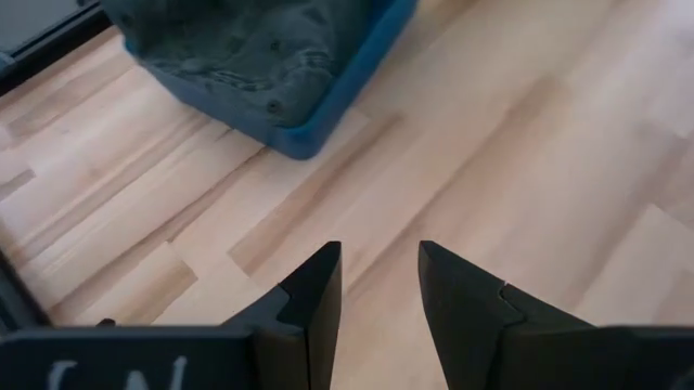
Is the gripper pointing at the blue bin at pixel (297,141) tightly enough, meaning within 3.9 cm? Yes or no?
no

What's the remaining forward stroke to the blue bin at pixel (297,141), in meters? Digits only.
0.188

